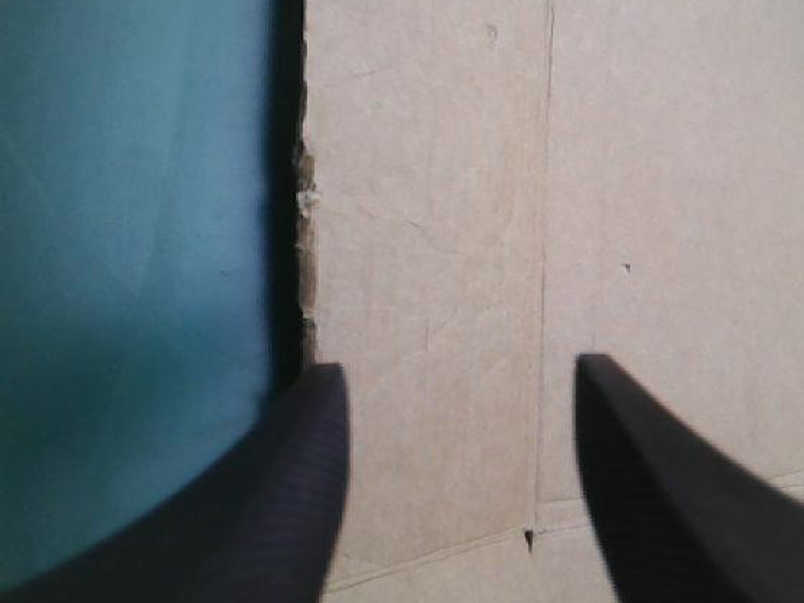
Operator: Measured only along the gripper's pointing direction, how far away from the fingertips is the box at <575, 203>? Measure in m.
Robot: It's 0.153m.
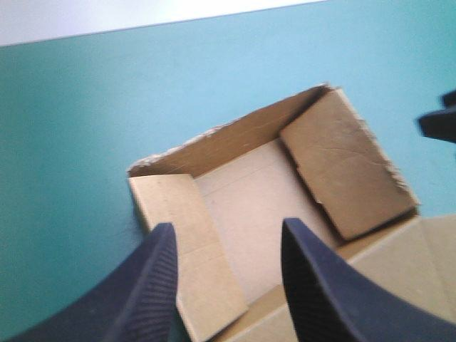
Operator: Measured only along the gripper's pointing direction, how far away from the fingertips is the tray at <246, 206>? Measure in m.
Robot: It's 0.330m.
